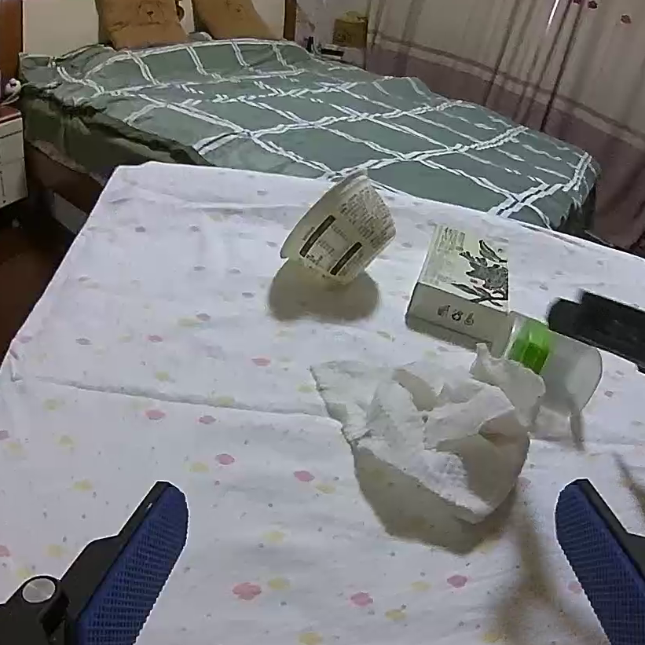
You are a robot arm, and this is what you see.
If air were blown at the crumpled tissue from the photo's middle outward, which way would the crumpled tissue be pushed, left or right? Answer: right
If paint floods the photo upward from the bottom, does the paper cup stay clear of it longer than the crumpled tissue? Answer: yes
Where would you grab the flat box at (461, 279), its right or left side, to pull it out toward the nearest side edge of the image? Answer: right
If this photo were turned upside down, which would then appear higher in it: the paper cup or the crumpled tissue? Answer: the crumpled tissue
